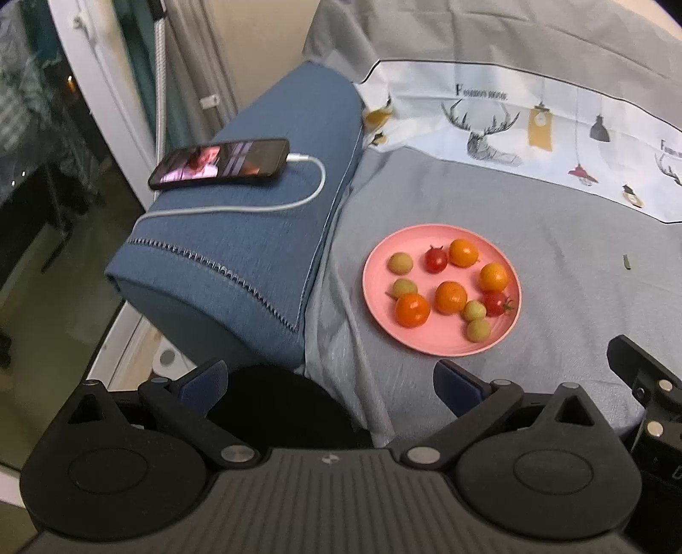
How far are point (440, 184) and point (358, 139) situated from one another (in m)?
0.19

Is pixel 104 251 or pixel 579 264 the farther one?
pixel 104 251

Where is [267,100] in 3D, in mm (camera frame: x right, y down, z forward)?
(-107, -305, 454)

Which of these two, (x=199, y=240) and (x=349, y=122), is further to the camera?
(x=349, y=122)

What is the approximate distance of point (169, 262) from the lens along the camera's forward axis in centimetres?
24.5

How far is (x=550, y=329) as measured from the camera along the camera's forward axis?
0.33 metres

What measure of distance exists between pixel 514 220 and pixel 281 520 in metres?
0.53

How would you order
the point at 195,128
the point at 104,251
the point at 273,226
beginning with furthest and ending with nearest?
the point at 104,251, the point at 195,128, the point at 273,226

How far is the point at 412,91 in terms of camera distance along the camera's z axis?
1.976 ft

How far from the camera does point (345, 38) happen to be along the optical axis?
53.7cm

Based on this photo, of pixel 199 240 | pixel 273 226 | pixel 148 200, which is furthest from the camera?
pixel 148 200

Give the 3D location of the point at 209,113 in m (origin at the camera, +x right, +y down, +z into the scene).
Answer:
(-0.332, -0.461, 0.718)

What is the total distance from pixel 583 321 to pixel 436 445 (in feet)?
1.32

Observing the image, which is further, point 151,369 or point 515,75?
point 151,369

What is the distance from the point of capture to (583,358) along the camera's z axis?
29.3 centimetres

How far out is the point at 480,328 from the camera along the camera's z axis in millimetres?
320

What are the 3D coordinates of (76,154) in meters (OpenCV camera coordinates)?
(-1.437, -0.733, 1.229)

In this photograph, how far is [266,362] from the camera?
0.30 metres

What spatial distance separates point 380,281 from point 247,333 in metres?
0.19

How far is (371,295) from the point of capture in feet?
1.20

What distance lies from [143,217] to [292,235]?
0.16 metres

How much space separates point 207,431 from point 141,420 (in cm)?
3.4

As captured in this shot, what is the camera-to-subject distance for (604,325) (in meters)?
0.31
